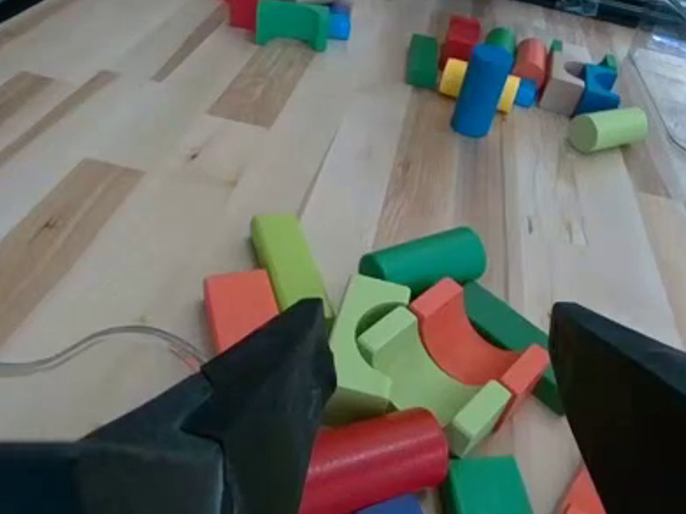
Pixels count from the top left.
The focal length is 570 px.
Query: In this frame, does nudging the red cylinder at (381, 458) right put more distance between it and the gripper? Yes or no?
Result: No
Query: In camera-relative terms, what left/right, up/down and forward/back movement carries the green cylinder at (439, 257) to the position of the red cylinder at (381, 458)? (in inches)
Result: Left 1.1 inches, then down 2.6 inches, then back 3.3 inches
